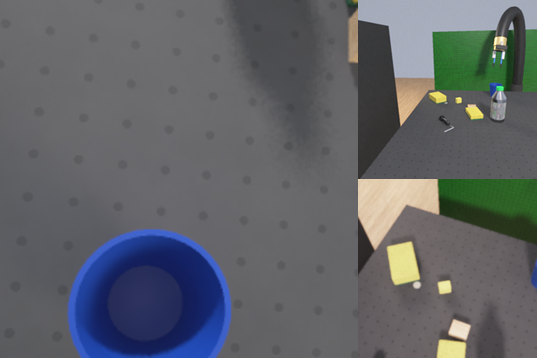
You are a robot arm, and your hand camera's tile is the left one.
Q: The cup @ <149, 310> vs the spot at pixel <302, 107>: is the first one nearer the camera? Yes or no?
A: yes
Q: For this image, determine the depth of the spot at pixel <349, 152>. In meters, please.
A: Roughly 0.331 meters from the viewpoint.
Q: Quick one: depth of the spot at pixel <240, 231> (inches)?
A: 12.1 inches or so.
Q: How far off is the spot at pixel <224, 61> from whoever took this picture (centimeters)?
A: Its depth is about 33.6 centimeters.
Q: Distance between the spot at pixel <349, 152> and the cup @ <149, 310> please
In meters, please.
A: 0.187 meters
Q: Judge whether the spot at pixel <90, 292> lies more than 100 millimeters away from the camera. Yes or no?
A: yes
